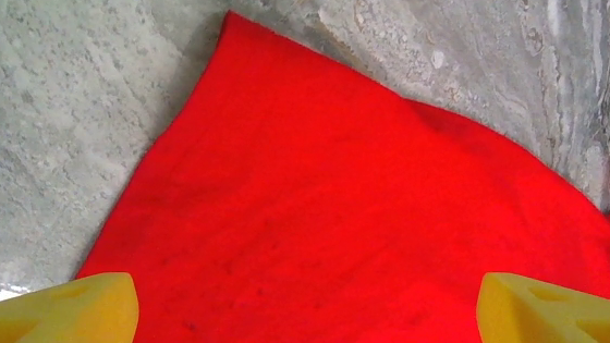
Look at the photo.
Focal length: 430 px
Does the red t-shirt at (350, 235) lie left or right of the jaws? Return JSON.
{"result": "right"}
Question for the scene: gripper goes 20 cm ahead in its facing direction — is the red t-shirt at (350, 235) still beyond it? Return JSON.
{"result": false}
